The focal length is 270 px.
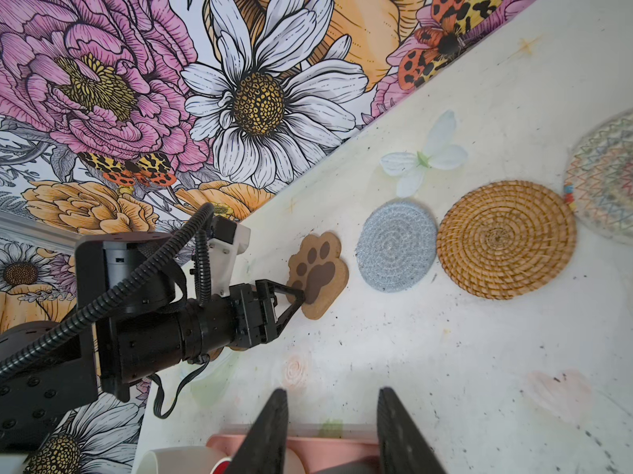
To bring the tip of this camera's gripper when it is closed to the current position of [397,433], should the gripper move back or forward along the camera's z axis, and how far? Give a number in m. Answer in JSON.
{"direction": "back", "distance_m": 0.024}

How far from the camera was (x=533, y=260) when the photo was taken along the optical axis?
0.209 metres

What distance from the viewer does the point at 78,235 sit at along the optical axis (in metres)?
0.728

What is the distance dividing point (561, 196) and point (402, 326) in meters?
0.177

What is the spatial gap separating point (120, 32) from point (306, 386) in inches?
18.69

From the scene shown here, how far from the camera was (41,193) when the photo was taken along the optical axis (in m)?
0.599

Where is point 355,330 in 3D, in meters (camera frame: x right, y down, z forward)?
(0.047, 0.105, 0.312)

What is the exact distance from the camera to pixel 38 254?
0.685 meters

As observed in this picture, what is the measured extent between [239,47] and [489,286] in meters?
0.397

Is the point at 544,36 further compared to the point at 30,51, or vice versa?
the point at 30,51

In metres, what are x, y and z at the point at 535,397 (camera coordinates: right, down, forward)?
(0.162, 0.111, 0.182)

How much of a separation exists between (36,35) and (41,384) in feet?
1.319

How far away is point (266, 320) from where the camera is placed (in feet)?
0.978

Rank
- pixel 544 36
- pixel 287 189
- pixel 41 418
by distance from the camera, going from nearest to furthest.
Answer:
pixel 41 418, pixel 544 36, pixel 287 189

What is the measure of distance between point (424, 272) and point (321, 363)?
0.167m

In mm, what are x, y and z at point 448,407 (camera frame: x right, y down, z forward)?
(115, 139, 218)

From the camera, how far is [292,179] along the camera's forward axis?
0.568 m

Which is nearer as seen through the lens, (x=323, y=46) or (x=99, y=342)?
(x=99, y=342)

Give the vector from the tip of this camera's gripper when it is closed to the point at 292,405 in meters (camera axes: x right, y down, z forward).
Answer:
(-0.035, 0.151, 0.248)

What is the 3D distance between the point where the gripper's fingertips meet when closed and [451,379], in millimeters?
186

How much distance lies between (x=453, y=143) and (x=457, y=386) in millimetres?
244

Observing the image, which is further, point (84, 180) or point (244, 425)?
point (84, 180)

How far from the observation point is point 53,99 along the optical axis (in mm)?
431

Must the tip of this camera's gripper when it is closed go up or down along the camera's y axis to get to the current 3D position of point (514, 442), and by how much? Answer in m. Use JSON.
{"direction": "down", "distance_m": 0.087}

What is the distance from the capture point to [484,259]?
23.4 cm

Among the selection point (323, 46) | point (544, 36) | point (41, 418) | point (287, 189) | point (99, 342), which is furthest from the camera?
point (287, 189)

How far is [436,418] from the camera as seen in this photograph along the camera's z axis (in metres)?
0.221
